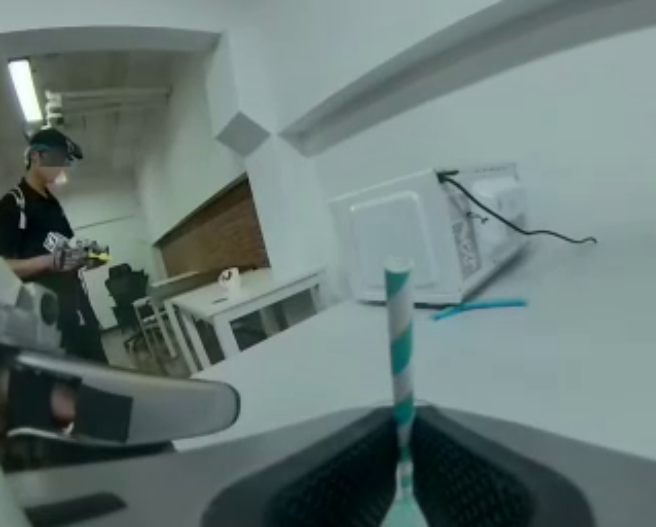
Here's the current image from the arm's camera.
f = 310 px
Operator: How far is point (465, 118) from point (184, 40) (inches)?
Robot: Around 62.2 inches
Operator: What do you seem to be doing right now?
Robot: I seem to be holding or moving a thin striped stick with my gripper above a white surface.
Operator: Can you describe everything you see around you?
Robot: I see a white tabletop with a thin striped stick in my gripper, a bright blue strip and a white boxy object with a black cord. On the left, a person in a dark shirt and cap stands holding a device. Behind are white tables, a dark chair and a brown panel along a white wall.
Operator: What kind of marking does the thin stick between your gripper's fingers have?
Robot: It has teal and white stripes that spiral around it.
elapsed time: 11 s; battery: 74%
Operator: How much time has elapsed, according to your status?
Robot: 11 seconds
